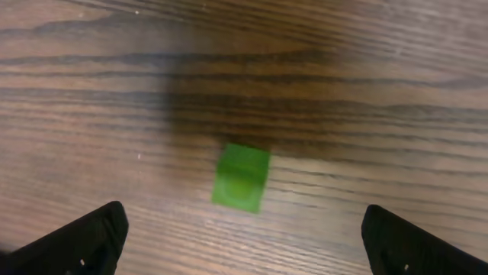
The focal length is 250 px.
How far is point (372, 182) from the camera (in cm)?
14.3
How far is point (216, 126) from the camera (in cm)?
14.6
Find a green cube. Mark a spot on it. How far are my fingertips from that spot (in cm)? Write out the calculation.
Where the fingertips would meet: at (243, 217), depth: about 9.9 cm
Green cube: at (242, 177), depth: about 12.3 cm
Forward = object depth - fingertip depth = 12.3 - 9.9 = 2.4 cm
Right of the fingertips: about -0.1 cm
Down from the fingertips: about -1.2 cm
Total distance = sqrt(forward^2 + right^2 + down^2) = sqrt(2.4^2 + (-0.1)^2 + (-1.2)^2) = 2.7 cm
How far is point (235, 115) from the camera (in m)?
0.142
